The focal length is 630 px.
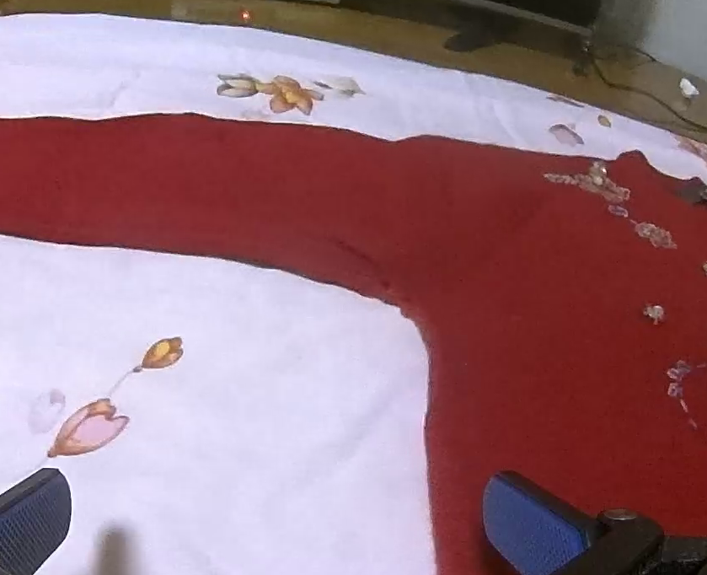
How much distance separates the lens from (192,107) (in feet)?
1.223

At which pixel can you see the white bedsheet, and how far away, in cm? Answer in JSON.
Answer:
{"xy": [27, 349], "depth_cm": 20.6}

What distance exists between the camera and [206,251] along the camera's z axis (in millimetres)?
265

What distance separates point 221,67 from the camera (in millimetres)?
432

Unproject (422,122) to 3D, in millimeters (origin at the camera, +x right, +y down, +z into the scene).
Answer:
(48, -112, 421)

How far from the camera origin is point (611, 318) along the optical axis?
0.277 metres

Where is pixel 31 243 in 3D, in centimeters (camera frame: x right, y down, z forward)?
(-13.9, -2.1, 25.1)

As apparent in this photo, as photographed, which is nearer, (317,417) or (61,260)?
(317,417)

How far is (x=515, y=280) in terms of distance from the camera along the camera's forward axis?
11.22 inches

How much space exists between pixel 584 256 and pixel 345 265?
0.431 ft

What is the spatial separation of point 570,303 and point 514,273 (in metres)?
0.030

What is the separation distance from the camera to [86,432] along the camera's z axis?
0.186m

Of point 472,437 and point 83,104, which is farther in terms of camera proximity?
point 83,104

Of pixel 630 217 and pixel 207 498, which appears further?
pixel 630 217

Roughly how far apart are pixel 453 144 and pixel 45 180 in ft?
0.788

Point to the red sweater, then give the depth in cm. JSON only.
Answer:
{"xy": [575, 349], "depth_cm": 25.4}

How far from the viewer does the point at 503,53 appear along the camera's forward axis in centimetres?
89.2

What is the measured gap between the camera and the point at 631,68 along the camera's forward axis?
3.230 feet

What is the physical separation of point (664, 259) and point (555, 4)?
0.696 metres
